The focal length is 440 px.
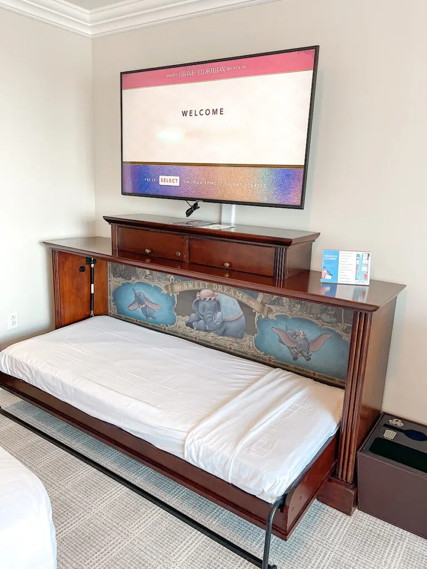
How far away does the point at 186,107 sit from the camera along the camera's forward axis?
237 cm

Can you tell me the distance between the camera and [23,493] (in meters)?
1.27

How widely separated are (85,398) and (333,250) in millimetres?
1370

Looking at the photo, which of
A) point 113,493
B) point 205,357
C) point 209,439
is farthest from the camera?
point 205,357

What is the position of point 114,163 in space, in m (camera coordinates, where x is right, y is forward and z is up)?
(-0.69, 3.02, 0.84)

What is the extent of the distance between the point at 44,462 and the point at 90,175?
193 cm

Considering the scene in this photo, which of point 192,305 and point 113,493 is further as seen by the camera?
point 192,305

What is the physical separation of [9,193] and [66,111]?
0.70m

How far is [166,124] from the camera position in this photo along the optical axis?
97.2 inches

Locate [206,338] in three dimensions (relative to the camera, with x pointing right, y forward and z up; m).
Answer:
(-0.04, 2.68, -0.33)

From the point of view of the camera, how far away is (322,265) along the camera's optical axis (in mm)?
2020

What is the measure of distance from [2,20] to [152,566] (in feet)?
9.43

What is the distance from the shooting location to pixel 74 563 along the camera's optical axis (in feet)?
5.31

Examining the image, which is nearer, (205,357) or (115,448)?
(115,448)

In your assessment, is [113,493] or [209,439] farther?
[113,493]

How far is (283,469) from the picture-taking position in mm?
1507

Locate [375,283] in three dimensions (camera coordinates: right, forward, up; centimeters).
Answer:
(75, 204, 1)

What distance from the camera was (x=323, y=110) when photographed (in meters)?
2.12

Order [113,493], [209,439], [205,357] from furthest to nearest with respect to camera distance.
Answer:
[205,357], [113,493], [209,439]

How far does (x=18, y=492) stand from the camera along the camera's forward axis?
1.28 meters

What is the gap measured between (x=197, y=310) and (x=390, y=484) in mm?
1380

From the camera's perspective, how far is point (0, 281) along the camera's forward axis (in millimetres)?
2746
